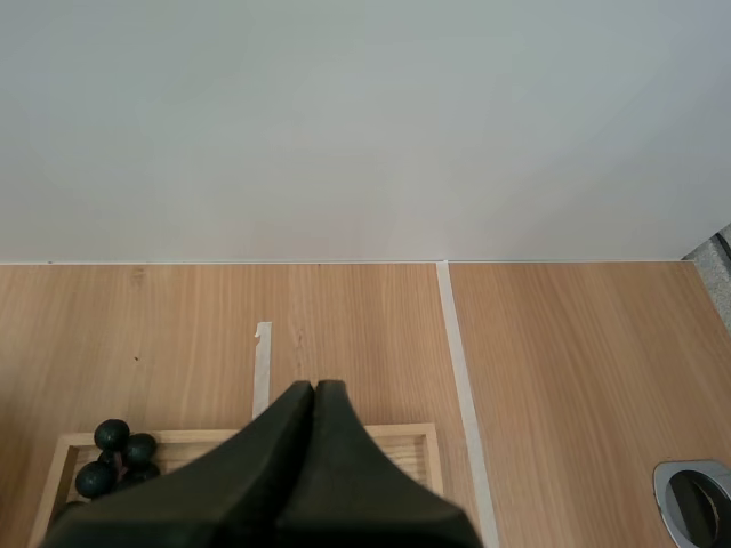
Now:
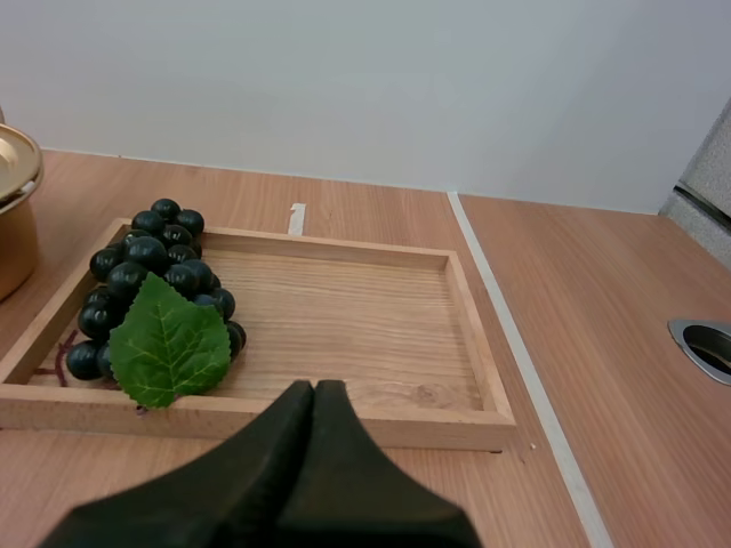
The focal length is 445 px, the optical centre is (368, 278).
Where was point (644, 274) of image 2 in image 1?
[644, 383]
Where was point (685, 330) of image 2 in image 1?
[672, 478]
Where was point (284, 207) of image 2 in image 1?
[248, 332]
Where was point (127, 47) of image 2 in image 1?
[9, 180]
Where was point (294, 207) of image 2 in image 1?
[258, 330]
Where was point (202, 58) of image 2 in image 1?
[111, 183]
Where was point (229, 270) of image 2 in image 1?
hidden
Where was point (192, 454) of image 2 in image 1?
out of view
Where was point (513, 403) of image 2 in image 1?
out of view
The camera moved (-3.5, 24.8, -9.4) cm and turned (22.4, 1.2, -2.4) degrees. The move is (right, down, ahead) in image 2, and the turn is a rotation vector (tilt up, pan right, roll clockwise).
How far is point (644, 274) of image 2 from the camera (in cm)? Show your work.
In image 1: (644, 383)
Lens distortion: small
Corrected for the turn = (644, 383) rotated by (-22.4, -1.2, 2.4) degrees = (676, 609)
Disparity in y = 609 − 274 = 335 px
Pixels from centre = 609 − 278 = 331 px
Depth = (focal length × move down − pixels from centre × move ahead) ÷ disparity = (445 × 24.8 − 331 × (-9.4)) ÷ 335 = (11036 − (-3111.4)) ÷ 335 = 14147.4 ÷ 335 = 42.2 cm
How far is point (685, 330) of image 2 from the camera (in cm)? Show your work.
In image 1: (672, 478)
Lens distortion: small
Corrected for the turn = (672, 478) rotated by (-22.4, -1.2, 2.4) degrees = (741, 761)
Disparity in y = 761 − 330 = 431 px
Pixels from centre = 761 − 278 = 483 px
Depth = (focal length × move down − pixels from centre × move ahead) ÷ disparity = (445 × 24.8 − 483 × (-9.4)) ÷ 431 = (11036 − (-4540.2)) ÷ 431 = 15576.2 ÷ 431 = 36.1 cm
